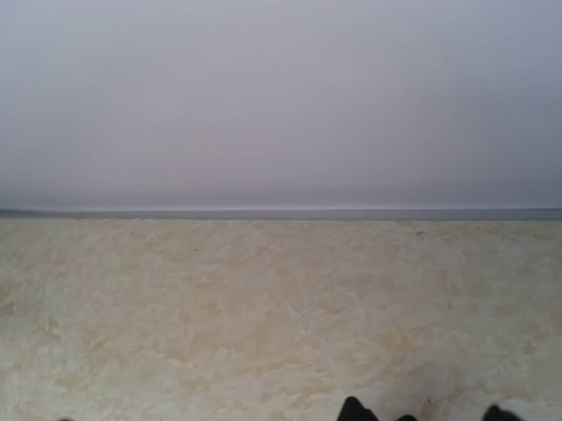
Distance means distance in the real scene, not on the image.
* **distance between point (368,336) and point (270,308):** 12 cm
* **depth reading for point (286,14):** 43 cm
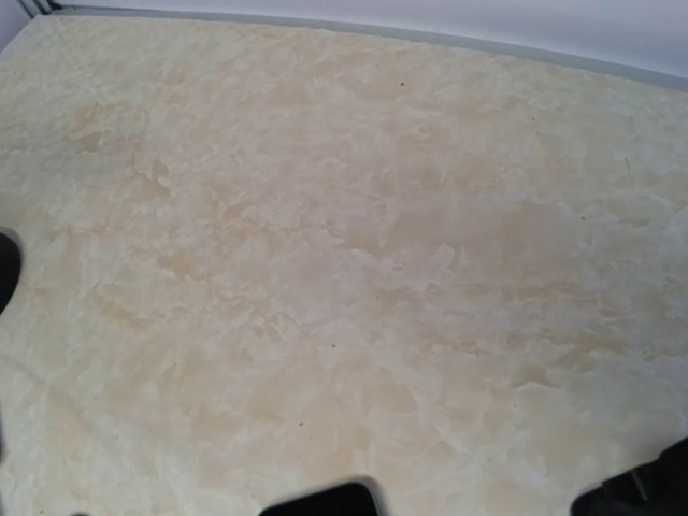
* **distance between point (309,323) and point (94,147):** 31 cm
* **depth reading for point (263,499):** 30 cm
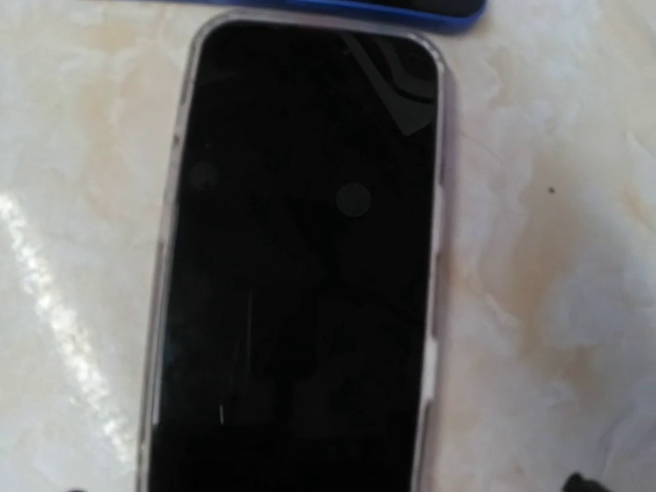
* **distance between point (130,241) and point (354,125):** 7 cm
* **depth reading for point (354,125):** 14 cm
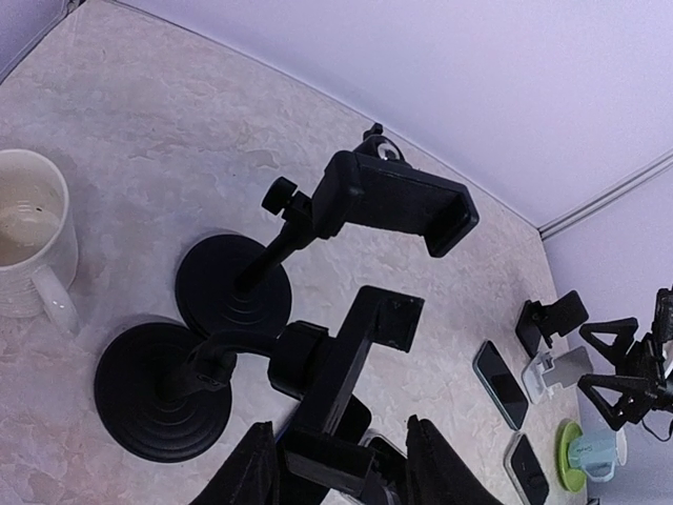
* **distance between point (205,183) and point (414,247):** 30 cm
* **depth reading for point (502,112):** 62 cm
